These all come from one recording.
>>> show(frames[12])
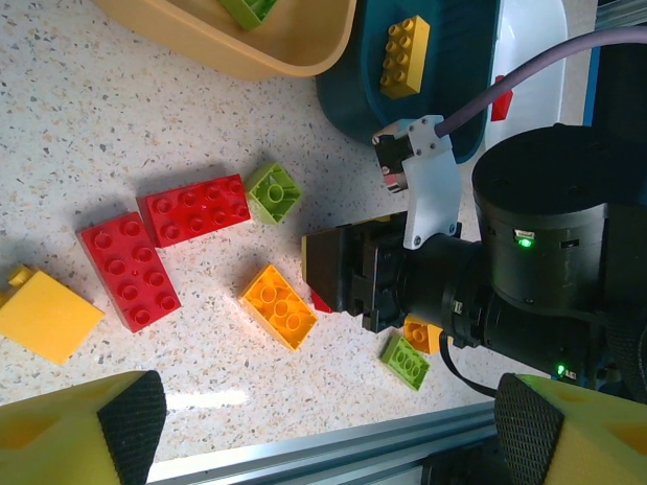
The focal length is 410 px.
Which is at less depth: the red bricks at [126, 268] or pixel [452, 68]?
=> the red bricks at [126, 268]
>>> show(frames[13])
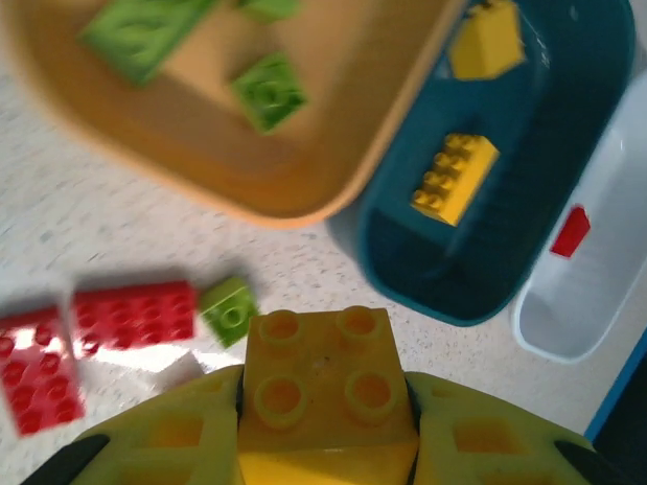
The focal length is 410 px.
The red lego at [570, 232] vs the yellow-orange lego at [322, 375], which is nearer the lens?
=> the yellow-orange lego
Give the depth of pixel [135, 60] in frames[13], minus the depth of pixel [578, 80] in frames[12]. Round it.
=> -0.50 meters
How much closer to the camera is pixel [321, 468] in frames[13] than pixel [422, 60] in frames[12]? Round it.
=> 0.29 meters
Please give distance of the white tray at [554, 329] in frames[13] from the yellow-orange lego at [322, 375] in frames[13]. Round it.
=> 0.42 meters
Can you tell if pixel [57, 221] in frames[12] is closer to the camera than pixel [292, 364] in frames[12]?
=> yes
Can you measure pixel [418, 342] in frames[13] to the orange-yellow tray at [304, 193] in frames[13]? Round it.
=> 0.21 meters
